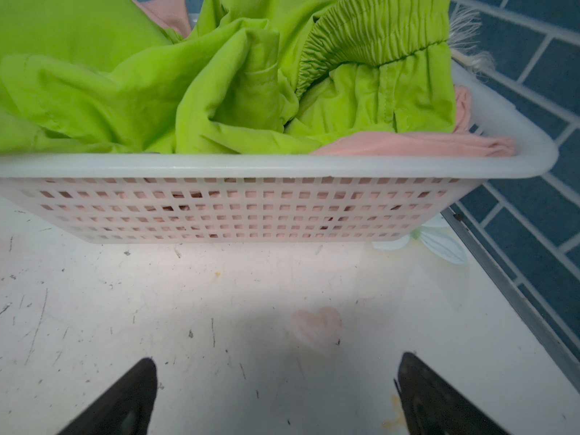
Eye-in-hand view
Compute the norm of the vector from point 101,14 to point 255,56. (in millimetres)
Just about 122 millimetres.
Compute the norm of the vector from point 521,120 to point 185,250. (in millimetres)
Just about 249 millimetres.
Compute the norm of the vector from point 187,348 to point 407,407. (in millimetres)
Just about 131 millimetres.
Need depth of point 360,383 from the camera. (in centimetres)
About 15.5 centimetres from the camera.
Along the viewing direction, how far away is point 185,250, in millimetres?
It's about 204 millimetres away.
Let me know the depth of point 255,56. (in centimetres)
Looks like 16.4 centimetres.
